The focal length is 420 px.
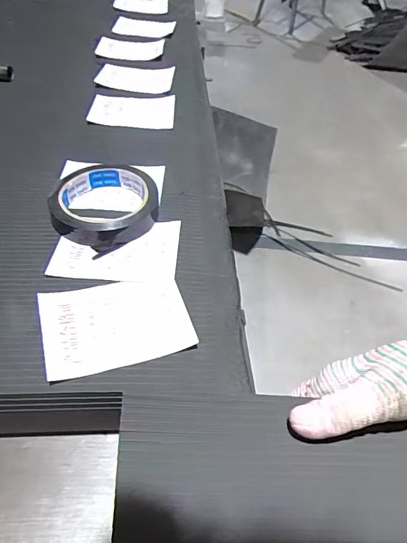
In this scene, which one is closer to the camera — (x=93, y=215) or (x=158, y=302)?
(x=158, y=302)

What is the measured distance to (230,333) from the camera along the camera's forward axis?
0.319 metres

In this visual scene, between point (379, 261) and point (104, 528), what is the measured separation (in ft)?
4.797

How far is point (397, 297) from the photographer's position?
4.710 ft

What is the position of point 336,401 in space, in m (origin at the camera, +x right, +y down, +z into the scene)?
(0.080, 0.078, 0.252)

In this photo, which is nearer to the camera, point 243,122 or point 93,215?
point 93,215

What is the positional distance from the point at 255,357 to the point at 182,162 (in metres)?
0.934

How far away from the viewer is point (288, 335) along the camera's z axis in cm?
134.3

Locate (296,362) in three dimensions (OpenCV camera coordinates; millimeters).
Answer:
(285, 279, 1286)

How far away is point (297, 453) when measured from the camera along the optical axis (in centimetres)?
25.3

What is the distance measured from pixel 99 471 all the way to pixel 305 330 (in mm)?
1134

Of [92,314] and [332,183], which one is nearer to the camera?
[92,314]

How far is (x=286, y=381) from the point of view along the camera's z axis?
4.084ft

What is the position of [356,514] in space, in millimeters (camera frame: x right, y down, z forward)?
(87, 139, 238)

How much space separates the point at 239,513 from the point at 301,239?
1435 mm

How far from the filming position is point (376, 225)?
1726 mm

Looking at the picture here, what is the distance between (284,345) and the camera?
132.3cm

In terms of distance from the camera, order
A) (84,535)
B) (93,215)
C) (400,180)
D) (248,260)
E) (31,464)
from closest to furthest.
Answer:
(84,535)
(31,464)
(93,215)
(248,260)
(400,180)

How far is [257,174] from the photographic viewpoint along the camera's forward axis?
6.183 ft

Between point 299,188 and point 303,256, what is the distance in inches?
15.94

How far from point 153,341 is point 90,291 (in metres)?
0.069

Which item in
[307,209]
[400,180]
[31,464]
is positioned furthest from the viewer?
[400,180]

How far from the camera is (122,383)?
0.913ft
